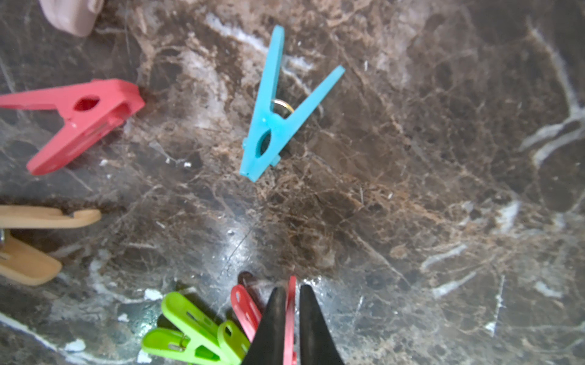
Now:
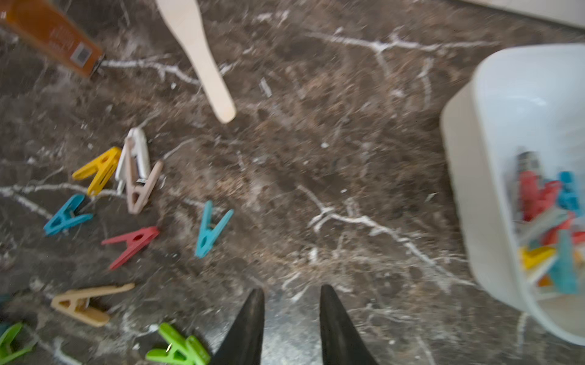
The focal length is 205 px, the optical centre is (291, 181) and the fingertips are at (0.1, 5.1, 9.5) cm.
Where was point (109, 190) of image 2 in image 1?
out of view
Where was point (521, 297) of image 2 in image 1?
out of view
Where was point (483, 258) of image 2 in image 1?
out of view
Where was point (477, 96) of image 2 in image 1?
out of view
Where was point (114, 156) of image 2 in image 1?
out of view
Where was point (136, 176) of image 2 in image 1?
out of view
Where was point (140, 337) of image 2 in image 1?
[130, 305]
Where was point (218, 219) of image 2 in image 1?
[298, 92]
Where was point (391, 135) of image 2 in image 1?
out of view
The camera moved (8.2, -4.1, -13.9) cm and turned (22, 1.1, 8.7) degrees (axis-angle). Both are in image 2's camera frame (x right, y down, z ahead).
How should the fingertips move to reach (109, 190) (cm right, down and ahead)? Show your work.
Match in image 1: out of view, so can't triangulate
Depth by eye ≈ 24.2 cm
Right of the camera = (x - centre x) · depth / focal length = (109 - 291) · 24.2 / 205 = -21.5 cm
Down from the camera = (y - centre y) · depth / focal length = (190 - 181) · 24.2 / 205 = 1.1 cm
From the fingertips = (right, down, depth) - fingertips = (-21.5, 1.1, 24.2) - (0.1, 5.1, 9.5) = (-21.6, -4.0, 14.7) cm
Is that point where the fingertips would close? no
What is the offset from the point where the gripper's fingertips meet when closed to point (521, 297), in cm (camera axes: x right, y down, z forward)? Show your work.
Match in image 1: out of view, so can't triangulate
Depth by eye ≈ 16.6 cm
Right of the camera ≈ 18.7 cm
Down from the camera ≈ 8.8 cm
From the fingertips = (right, down, depth) - fingertips = (18.7, 8.8, 16.6) - (0.1, 5.1, 9.5) = (18.6, 3.7, 7.1) cm
Is that point where the fingertips would close? no
